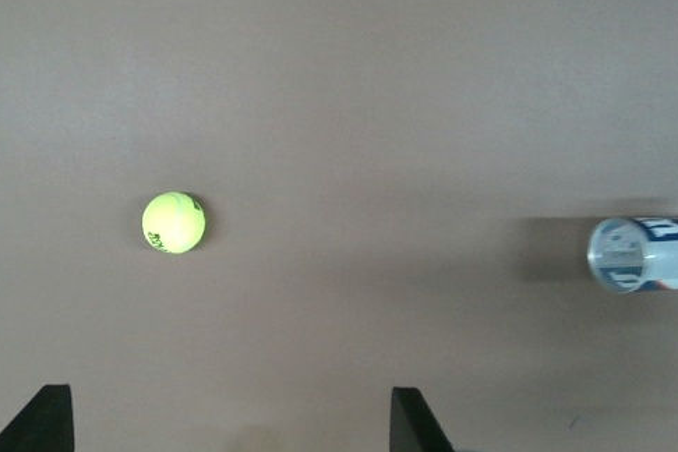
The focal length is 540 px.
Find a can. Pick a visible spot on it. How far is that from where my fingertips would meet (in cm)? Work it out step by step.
Where the fingertips would meet: at (231, 418), depth: about 16.4 cm
Can: at (638, 253), depth: about 58.6 cm
Ahead = object depth - fingertip depth = 58.6 - 16.4 = 42.2 cm
Right of the fingertips: about 41.8 cm
Down from the fingertips: about -1.9 cm
Straight-line distance = sqrt(ahead^2 + right^2 + down^2) = sqrt(42.2^2 + 41.8^2 + (-1.9)^2) = 59.4 cm
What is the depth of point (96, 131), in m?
0.622
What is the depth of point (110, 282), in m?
0.647
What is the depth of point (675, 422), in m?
0.659
